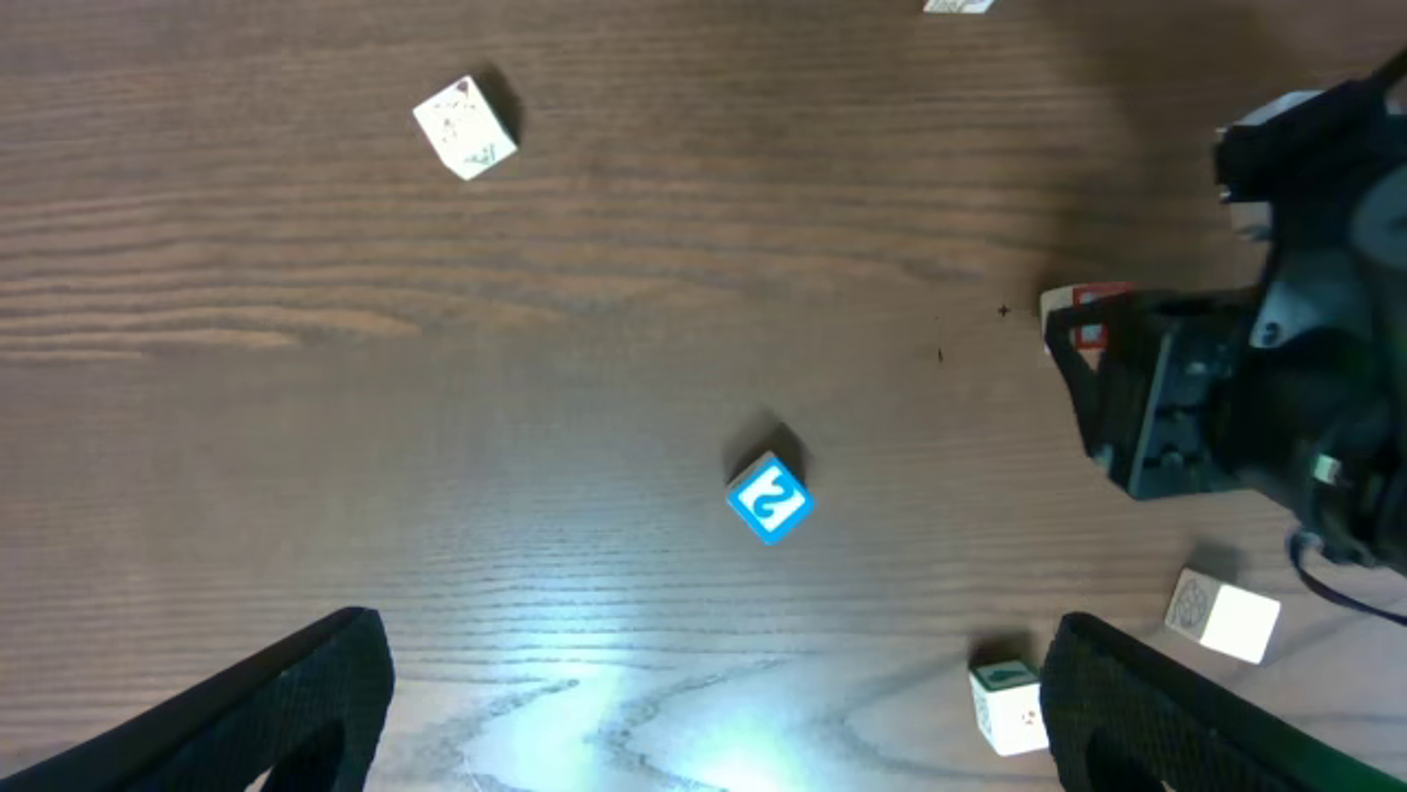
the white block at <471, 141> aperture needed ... 0.030 m
